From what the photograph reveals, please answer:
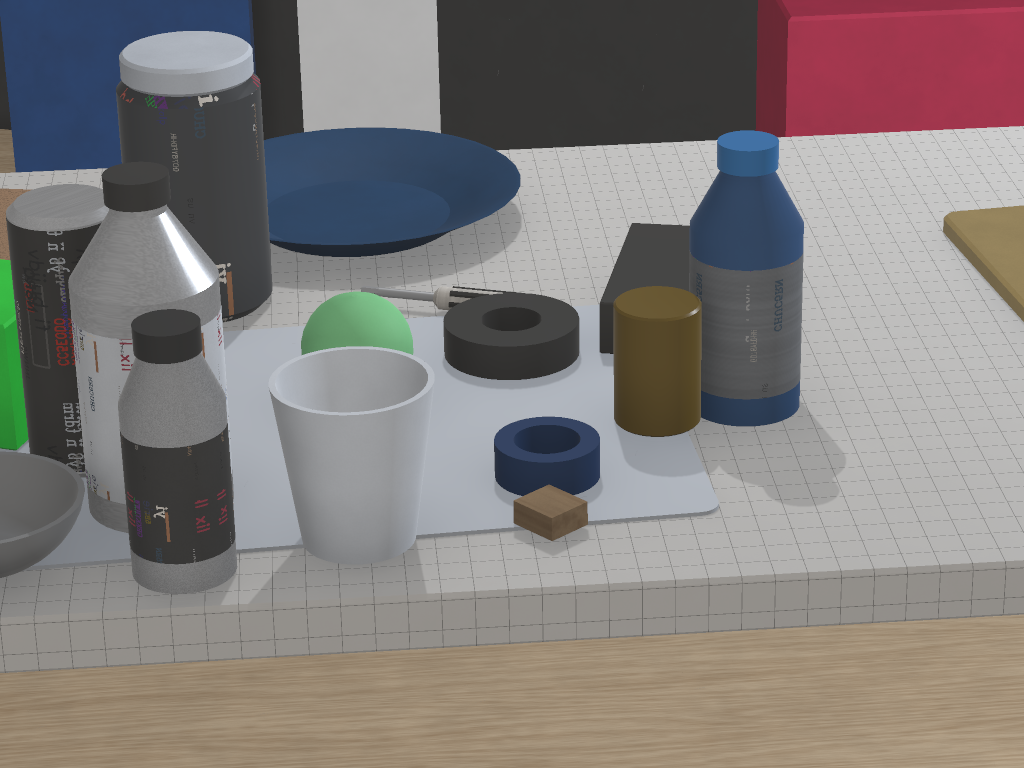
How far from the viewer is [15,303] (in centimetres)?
133.3

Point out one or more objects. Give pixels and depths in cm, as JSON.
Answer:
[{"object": "plate", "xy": [379, 189], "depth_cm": 170.2}]

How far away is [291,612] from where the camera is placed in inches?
49.00

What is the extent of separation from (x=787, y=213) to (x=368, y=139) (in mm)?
439

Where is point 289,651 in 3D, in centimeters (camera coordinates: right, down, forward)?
(-9.9, 11.9, 125.3)

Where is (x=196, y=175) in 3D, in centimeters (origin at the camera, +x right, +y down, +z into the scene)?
(-16.7, -11.0, 148.6)

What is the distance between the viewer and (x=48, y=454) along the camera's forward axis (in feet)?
4.433

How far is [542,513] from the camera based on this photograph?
1.286m

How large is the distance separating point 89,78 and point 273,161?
2.464 m

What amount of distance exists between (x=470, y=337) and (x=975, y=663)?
1.626m

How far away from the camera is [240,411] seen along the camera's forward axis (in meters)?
1.422

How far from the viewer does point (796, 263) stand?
1375 mm

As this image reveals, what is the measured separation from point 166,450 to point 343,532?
0.093m

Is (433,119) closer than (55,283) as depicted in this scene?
No

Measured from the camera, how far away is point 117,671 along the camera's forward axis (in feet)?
9.792

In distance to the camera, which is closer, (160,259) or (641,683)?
(160,259)

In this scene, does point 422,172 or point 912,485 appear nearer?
point 912,485

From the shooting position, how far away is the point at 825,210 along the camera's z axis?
1.666 metres
